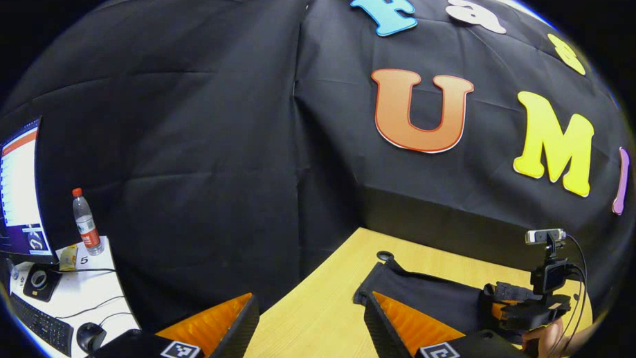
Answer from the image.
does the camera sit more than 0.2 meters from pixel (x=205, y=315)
no

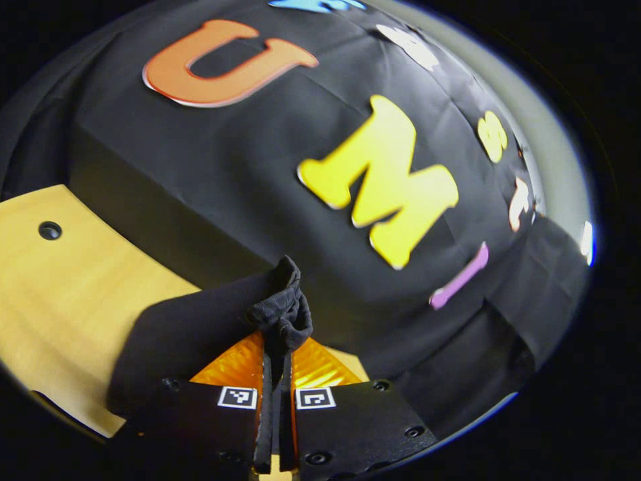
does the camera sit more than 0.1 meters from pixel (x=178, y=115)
yes

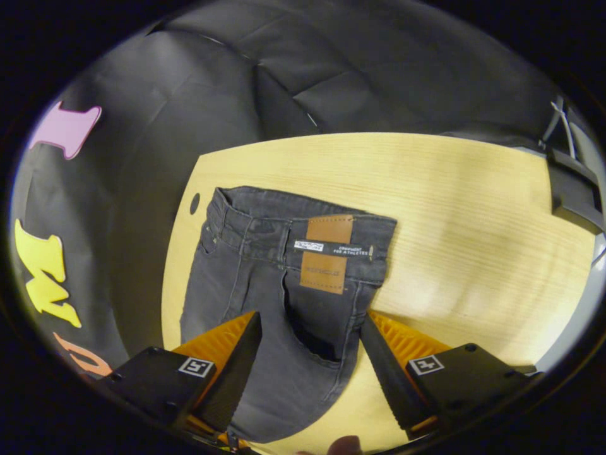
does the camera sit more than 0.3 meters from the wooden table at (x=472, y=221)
no

